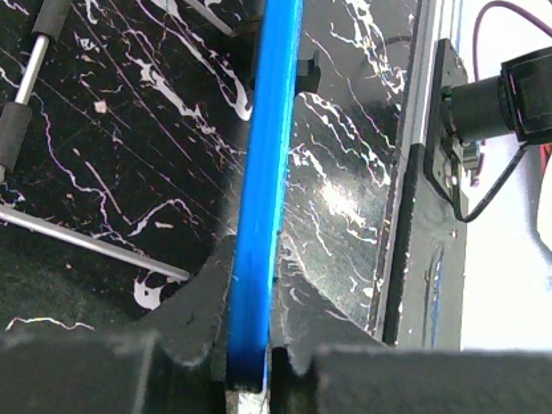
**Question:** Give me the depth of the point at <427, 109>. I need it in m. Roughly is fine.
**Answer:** 0.53 meters

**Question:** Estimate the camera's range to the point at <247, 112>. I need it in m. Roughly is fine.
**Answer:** 0.32 meters

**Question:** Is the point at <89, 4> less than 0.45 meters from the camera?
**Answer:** Yes

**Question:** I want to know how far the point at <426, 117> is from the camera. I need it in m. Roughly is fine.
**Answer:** 0.53 meters

